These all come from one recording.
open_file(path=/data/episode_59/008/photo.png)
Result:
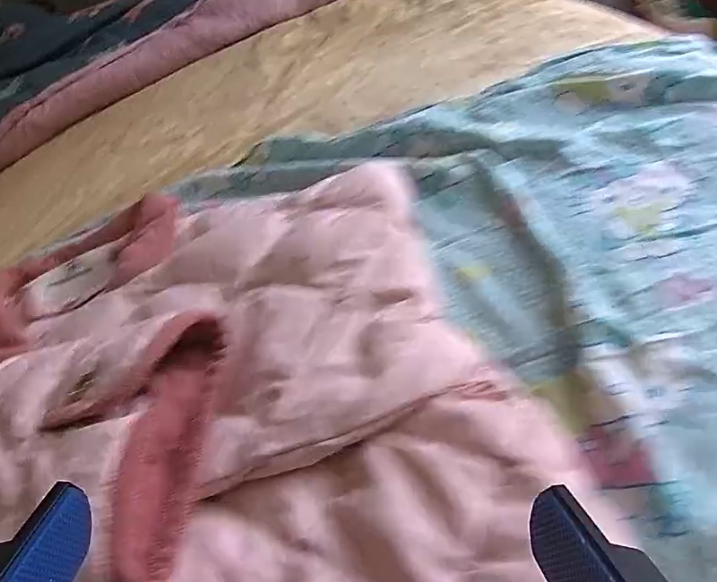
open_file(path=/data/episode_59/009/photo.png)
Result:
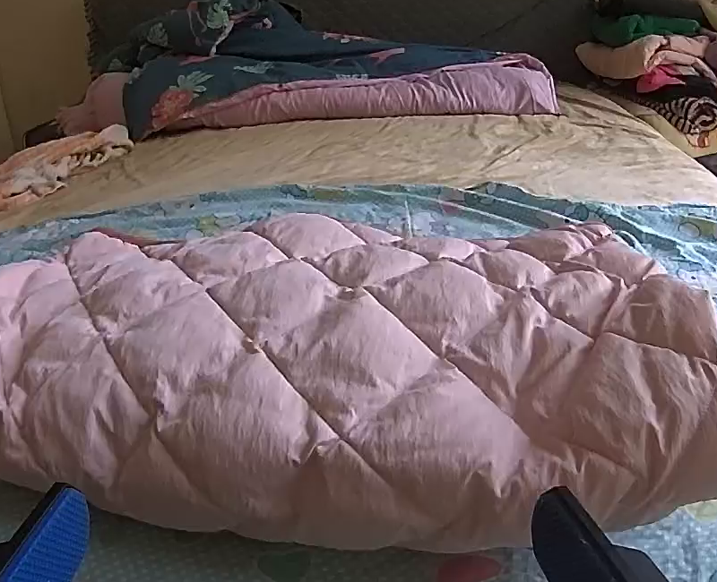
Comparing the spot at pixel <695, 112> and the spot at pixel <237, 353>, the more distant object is the spot at pixel <695, 112>.
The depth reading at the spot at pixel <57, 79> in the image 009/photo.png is 92 inches.
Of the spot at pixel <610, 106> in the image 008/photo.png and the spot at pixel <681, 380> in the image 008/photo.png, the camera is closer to the spot at pixel <681, 380> in the image 008/photo.png.
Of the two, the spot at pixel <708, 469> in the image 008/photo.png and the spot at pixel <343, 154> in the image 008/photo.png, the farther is the spot at pixel <343, 154> in the image 008/photo.png.
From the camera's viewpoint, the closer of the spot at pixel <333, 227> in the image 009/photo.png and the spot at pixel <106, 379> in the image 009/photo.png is the spot at pixel <106, 379> in the image 009/photo.png.
